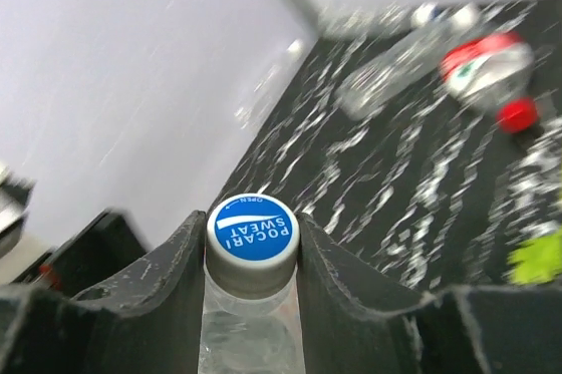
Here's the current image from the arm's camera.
Input: Would you mind estimating how wide the bottle seen at [366, 89] is, in m?
Output: approx. 0.061 m
Input: Kindly provide the distance between the bottle seen at [366, 89] and the white cap seen at [427, 11]. Report lengths in m.
Output: approx. 0.167 m
